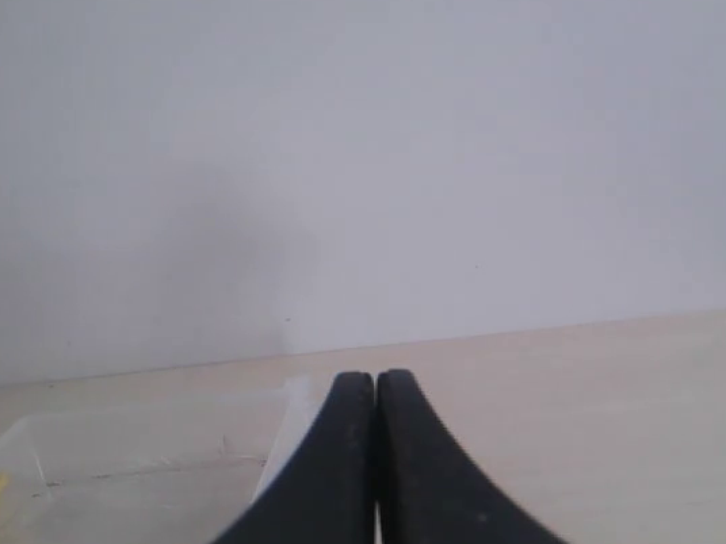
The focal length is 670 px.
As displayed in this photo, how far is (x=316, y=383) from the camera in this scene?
66.9cm

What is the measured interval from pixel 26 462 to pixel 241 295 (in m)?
0.255

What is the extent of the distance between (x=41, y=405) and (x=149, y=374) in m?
0.107

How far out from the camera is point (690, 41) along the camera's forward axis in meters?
0.609

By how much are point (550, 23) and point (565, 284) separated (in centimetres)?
26.6

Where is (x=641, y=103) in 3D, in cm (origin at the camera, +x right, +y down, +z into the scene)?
(26.6, -16.1, 63.3)

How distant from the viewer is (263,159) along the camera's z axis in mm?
662

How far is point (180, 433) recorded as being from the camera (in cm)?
55.4

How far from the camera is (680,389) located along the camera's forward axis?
588mm

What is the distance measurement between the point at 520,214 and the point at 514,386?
0.574ft

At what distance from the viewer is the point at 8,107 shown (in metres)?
0.649

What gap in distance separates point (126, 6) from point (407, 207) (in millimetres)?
326

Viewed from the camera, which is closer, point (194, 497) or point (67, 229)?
point (194, 497)

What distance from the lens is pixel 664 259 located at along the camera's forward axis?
694 millimetres

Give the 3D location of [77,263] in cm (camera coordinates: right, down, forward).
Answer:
(-30.0, -1.0, 70.9)

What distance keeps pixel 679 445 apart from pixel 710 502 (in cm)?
6.5

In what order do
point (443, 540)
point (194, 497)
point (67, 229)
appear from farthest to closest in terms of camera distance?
point (67, 229) > point (194, 497) > point (443, 540)

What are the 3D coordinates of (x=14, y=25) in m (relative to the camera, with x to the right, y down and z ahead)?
(-0.325, -0.231, 0.618)

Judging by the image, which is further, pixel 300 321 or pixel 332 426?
pixel 300 321

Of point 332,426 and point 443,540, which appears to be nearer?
point 443,540

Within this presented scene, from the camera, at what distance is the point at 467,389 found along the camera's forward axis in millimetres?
626

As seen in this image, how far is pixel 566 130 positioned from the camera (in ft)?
2.114

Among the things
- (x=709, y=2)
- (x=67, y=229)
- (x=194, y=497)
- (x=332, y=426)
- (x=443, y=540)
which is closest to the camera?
(x=443, y=540)
